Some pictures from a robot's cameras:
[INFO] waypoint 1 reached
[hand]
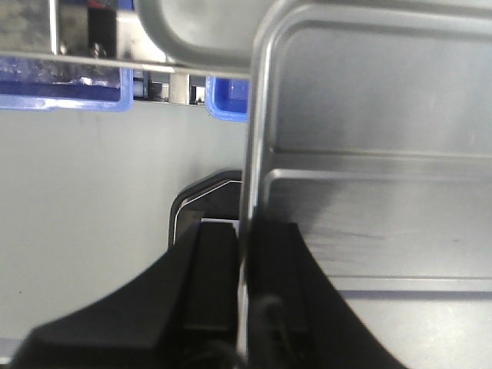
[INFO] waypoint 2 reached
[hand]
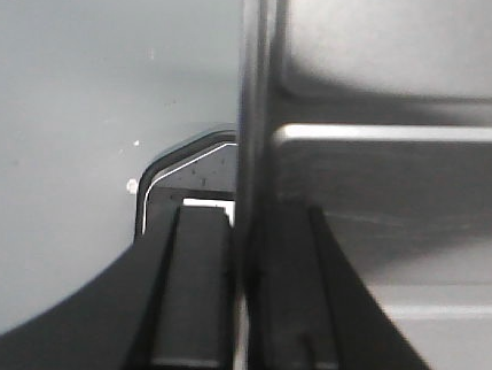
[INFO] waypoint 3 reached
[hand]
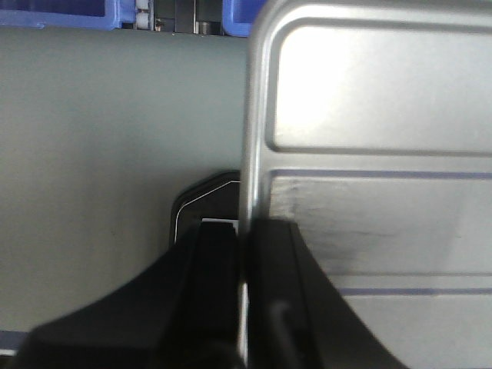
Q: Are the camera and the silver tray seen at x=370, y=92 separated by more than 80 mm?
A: yes
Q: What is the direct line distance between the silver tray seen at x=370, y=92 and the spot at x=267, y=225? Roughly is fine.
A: The silver tray seen at x=370, y=92 and the spot at x=267, y=225 sit about 50 mm from each other.
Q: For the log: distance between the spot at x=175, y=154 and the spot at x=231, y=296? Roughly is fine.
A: The distance separating the spot at x=175, y=154 and the spot at x=231, y=296 is roughly 873 mm.
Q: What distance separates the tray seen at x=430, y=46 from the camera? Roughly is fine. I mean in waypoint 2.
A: The distance between the camera and the tray seen at x=430, y=46 comes out to 134 mm.
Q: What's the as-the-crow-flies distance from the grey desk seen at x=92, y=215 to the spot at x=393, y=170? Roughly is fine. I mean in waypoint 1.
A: The distance separating the grey desk seen at x=92, y=215 and the spot at x=393, y=170 is roughly 833 mm.
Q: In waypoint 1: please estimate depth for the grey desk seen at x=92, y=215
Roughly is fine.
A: Measured from the camera, the grey desk seen at x=92, y=215 is 859 mm away.
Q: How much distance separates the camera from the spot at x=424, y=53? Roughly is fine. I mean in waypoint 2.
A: The distance between the camera and the spot at x=424, y=53 comes out to 135 mm.
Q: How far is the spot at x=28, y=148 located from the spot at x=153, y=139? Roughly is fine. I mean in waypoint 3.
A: The 3D distance between the spot at x=28, y=148 and the spot at x=153, y=139 comes to 332 mm.
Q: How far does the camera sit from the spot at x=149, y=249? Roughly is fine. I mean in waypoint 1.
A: The range from the camera to the spot at x=149, y=249 is 955 mm.
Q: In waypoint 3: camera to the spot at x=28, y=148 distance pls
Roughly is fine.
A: In camera coordinates, the spot at x=28, y=148 has a depth of 954 mm.
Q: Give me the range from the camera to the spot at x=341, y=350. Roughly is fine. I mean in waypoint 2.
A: As far as I can tell, the spot at x=341, y=350 is 78 mm from the camera.
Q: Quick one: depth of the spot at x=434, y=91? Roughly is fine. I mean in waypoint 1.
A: The spot at x=434, y=91 is at a depth of 118 mm.
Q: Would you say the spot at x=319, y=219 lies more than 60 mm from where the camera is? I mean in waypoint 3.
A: yes
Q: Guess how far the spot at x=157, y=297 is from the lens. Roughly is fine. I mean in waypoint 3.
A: From where the picture was taken, the spot at x=157, y=297 is about 71 mm away.
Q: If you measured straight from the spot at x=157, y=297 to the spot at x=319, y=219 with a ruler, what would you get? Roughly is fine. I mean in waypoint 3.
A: The segment joining the spot at x=157, y=297 and the spot at x=319, y=219 has a length of 67 mm.
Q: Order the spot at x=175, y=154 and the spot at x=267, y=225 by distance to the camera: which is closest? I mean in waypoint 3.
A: Comparing how far the spot at x=175, y=154 and the spot at x=267, y=225 are from the camera, the nearer is the spot at x=267, y=225.
